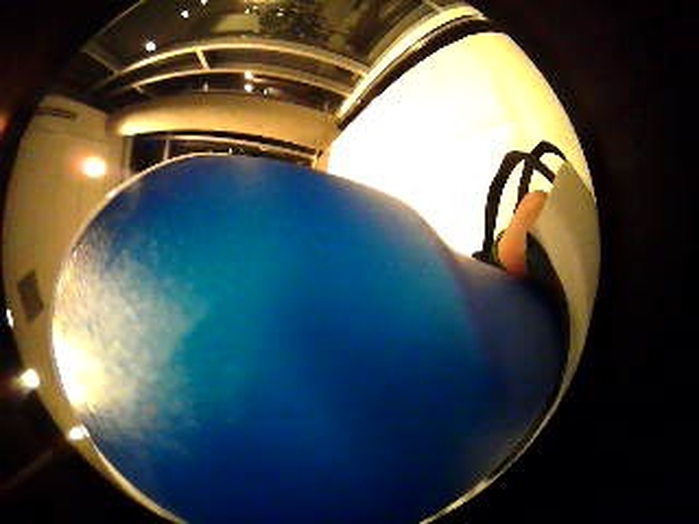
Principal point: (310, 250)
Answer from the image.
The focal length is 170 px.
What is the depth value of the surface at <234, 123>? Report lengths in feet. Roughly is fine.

6 ft

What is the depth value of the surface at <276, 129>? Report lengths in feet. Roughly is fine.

7 ft

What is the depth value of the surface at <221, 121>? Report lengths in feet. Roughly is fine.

6 ft

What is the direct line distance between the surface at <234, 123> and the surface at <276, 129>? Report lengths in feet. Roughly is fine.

2 ft

